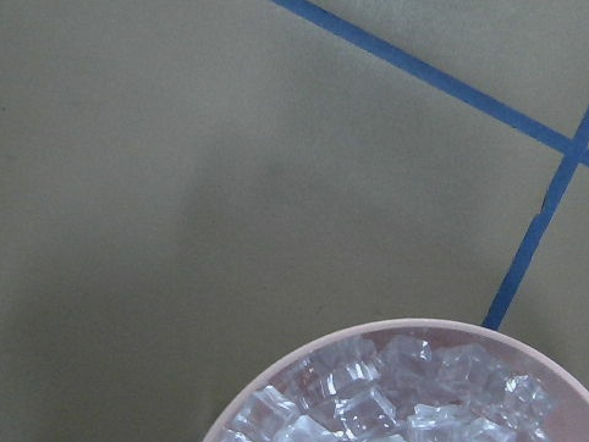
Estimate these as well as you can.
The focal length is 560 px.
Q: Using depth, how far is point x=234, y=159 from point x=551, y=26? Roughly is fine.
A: Straight-line distance, point x=234, y=159 to point x=551, y=26: 206 mm.
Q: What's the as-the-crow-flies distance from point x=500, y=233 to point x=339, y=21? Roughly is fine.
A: The real-world distance between point x=500, y=233 and point x=339, y=21 is approximately 157 mm.
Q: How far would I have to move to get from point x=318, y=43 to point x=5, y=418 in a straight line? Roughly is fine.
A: Measured in 3D, the distance from point x=318, y=43 to point x=5, y=418 is 278 mm.
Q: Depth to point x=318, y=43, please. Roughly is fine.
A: Point x=318, y=43 appears at a camera distance of 333 mm.
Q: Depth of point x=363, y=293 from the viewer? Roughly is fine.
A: As far as I can tell, point x=363, y=293 is 328 mm from the camera.
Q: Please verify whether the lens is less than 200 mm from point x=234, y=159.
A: No
